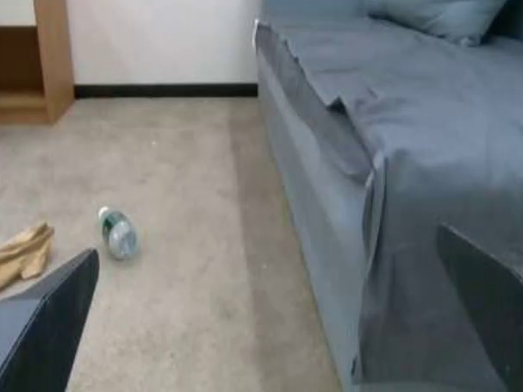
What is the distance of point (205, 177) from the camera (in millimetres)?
1225

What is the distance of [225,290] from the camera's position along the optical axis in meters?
0.813

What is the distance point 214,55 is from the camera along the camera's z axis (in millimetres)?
1857

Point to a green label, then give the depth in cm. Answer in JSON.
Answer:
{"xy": [111, 222], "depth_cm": 86.0}

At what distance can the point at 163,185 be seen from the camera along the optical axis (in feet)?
3.847

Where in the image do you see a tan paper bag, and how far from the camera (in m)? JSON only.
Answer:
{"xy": [4, 262], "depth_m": 0.781}

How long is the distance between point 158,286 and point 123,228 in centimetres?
11.9

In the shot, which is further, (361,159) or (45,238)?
(45,238)

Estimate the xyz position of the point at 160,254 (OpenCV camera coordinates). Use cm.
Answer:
(-21.7, 9.5, 90.0)

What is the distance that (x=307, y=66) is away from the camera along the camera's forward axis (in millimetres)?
790

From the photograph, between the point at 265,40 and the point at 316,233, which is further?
the point at 265,40

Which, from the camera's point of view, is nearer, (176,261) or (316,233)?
(316,233)

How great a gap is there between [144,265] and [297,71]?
423 millimetres

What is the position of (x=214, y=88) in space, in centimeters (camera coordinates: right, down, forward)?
(-21.0, -36.1, 189.8)

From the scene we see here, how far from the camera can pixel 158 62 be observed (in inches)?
72.23

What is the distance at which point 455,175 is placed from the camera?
433 millimetres

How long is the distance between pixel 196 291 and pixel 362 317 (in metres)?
0.419

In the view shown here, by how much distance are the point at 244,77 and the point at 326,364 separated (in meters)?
1.379

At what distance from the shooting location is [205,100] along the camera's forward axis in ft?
6.121
